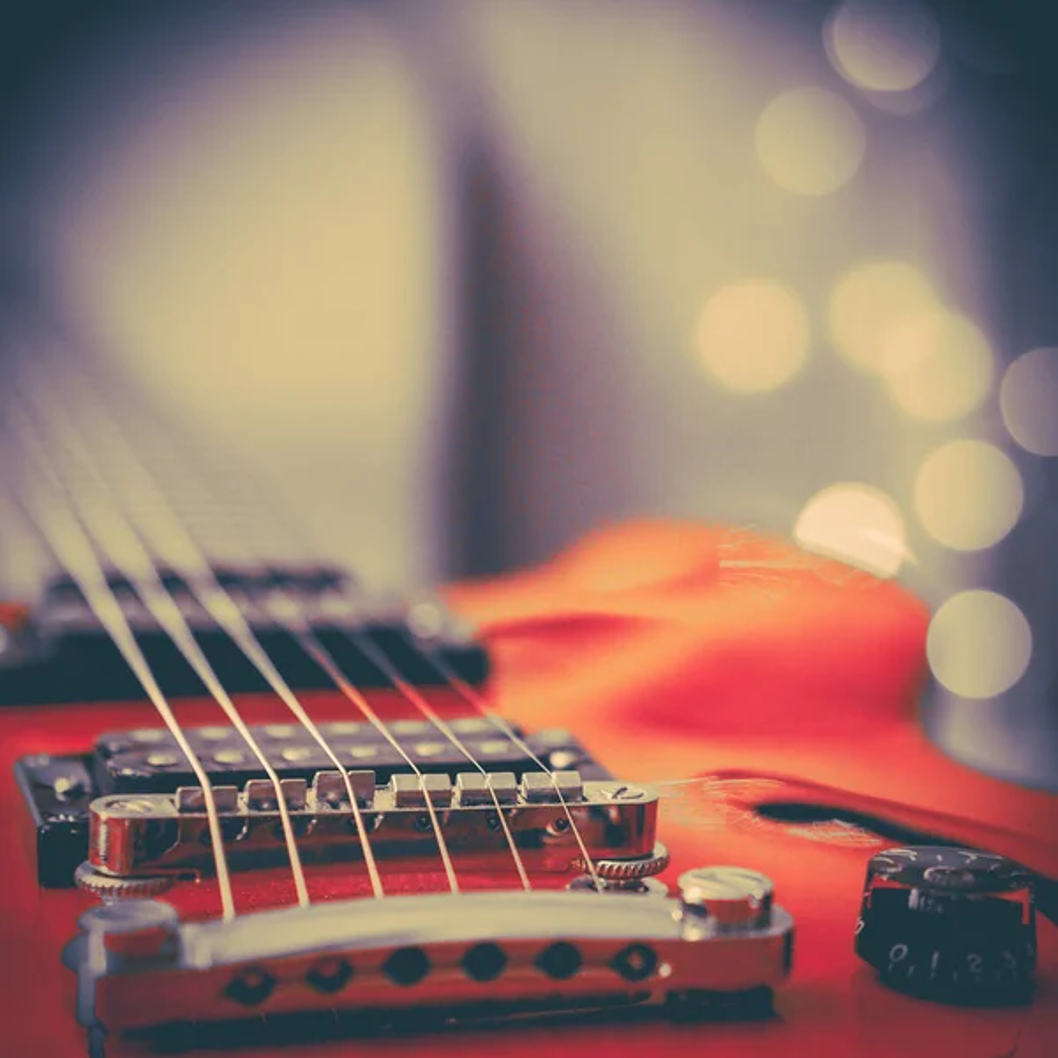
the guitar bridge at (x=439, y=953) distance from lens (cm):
27
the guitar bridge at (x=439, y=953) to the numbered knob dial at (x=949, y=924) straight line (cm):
7
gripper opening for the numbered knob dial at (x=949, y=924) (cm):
3
